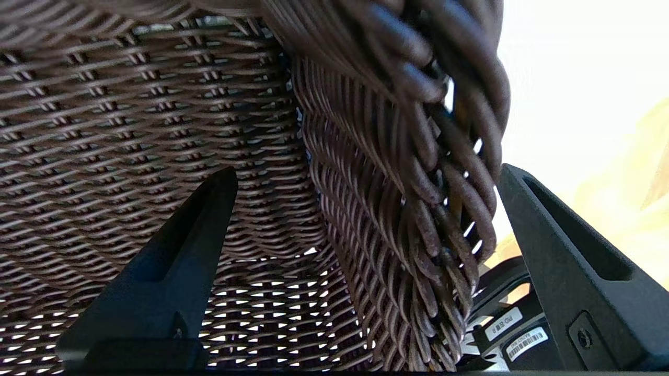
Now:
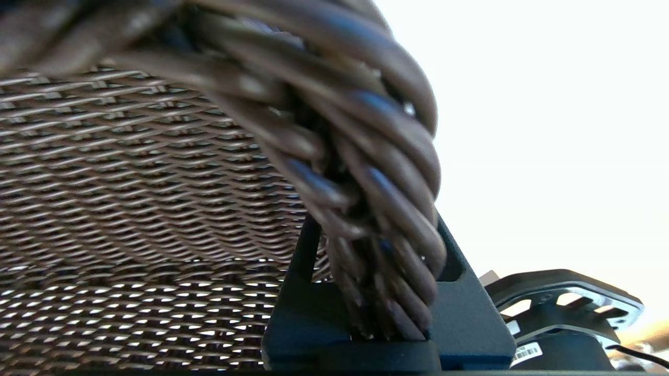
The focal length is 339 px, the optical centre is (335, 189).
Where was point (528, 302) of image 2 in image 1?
[526, 286]
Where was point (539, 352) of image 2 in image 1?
[544, 336]
